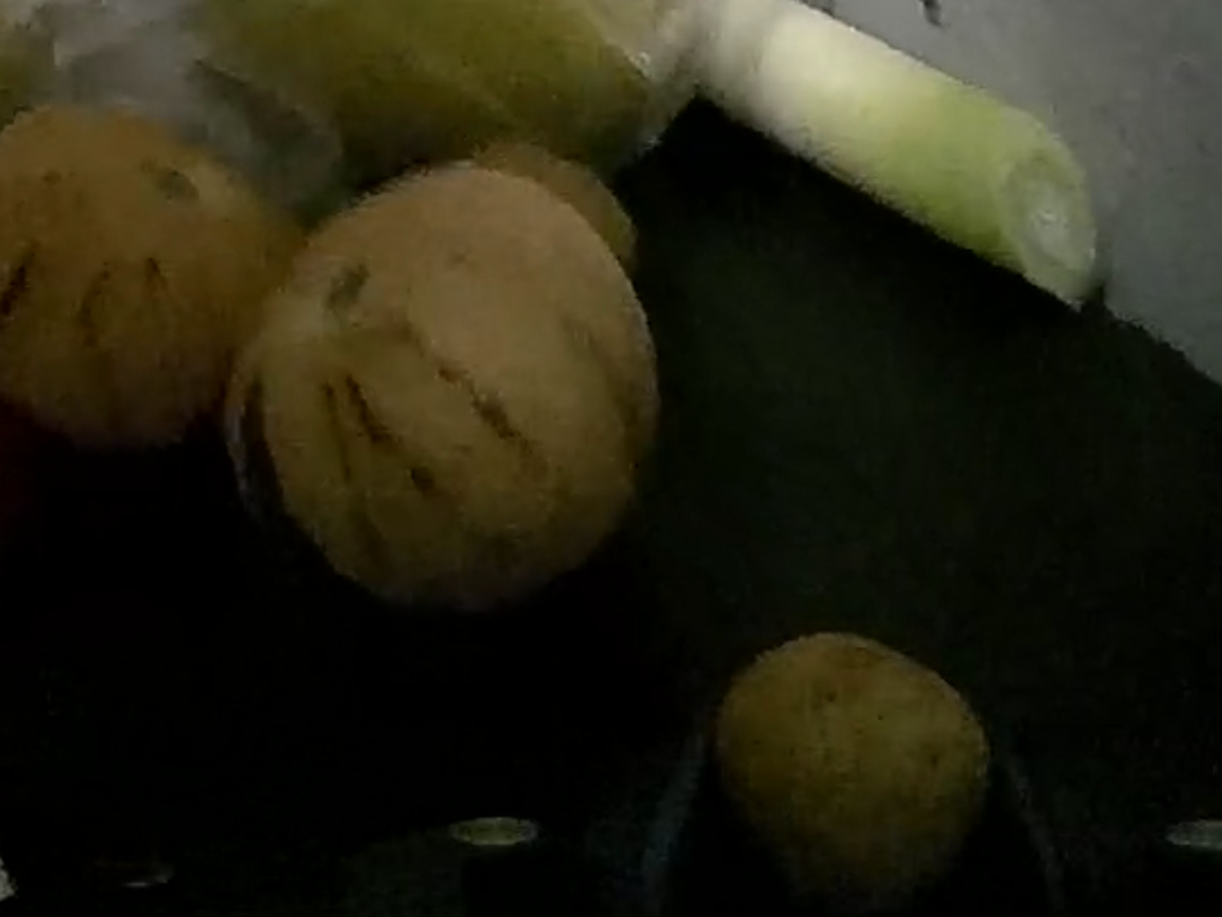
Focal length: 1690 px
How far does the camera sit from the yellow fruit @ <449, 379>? 6.3 inches
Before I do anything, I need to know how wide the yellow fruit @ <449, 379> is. 1.7 inches
